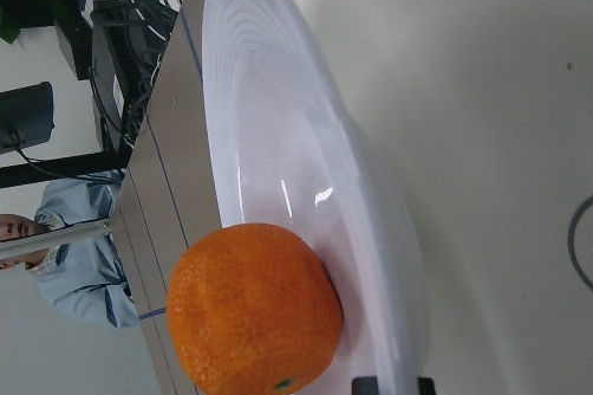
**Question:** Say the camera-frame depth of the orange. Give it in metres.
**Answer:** 0.168

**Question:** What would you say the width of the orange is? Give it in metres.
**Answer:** 0.055

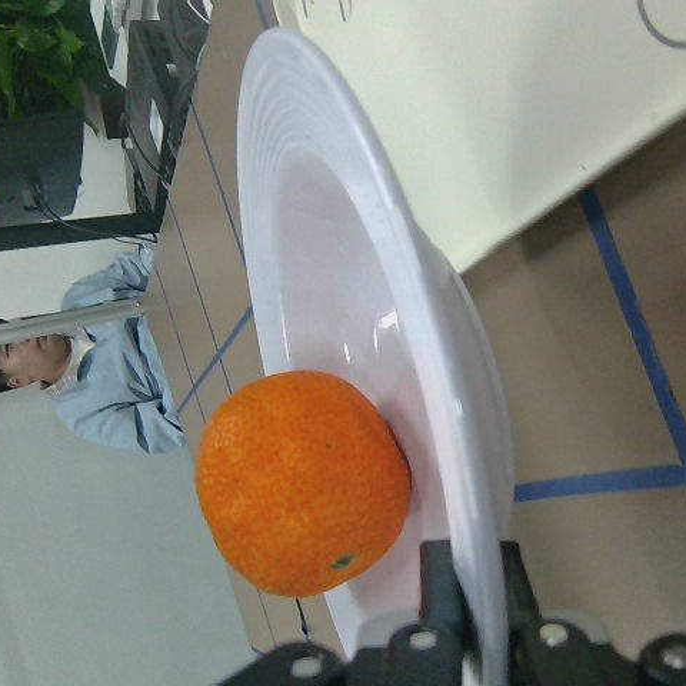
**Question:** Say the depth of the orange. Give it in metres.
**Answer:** 0.170

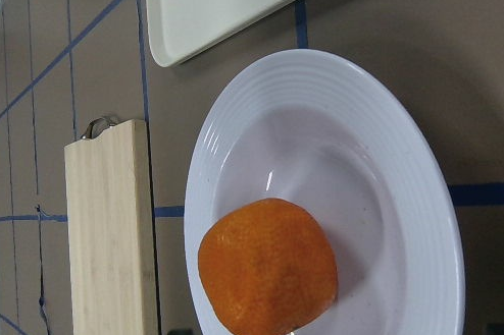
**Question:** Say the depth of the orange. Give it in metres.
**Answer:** 0.229

